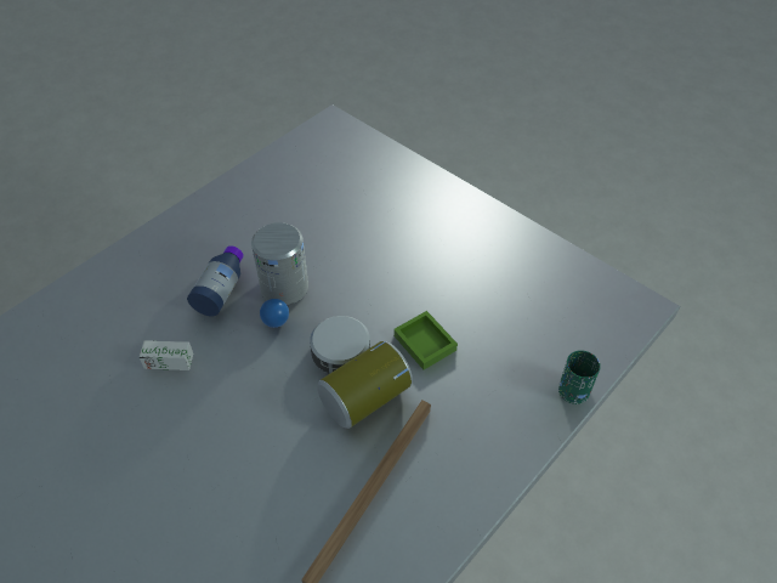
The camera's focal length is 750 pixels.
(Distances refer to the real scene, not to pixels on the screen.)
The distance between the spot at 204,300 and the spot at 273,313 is 10.6 cm.
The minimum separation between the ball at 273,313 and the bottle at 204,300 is 5.8 cm.
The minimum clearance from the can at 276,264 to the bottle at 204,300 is 3.0 cm.
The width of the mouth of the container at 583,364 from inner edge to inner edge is 4.2 cm.
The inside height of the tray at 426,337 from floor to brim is 1.1 cm.
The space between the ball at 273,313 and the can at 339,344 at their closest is 4.9 cm.
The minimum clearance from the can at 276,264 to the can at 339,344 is 7.2 cm.
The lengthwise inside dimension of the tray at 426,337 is 6.1 cm.
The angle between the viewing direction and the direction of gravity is 40°.
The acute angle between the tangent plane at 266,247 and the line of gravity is 89°.
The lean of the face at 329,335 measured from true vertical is 90°.
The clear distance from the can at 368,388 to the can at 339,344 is 0.5 cm.
